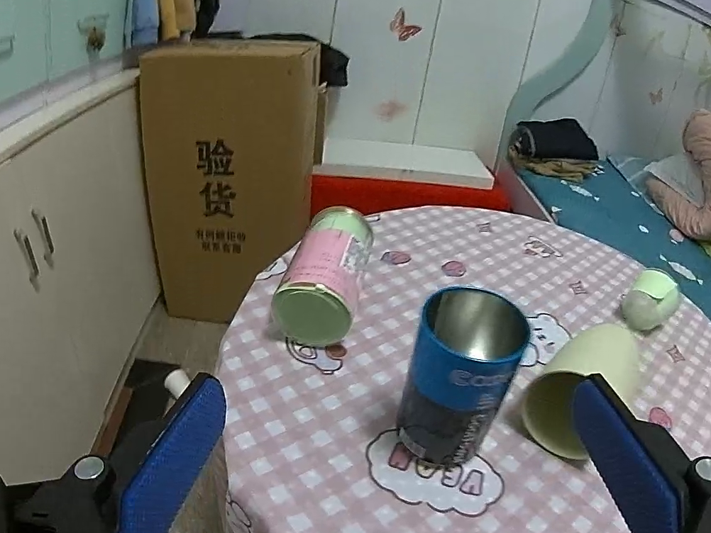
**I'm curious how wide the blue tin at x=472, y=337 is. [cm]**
5.9cm

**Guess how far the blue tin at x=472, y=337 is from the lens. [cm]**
26.0cm

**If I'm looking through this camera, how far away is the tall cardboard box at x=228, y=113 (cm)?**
98.3cm

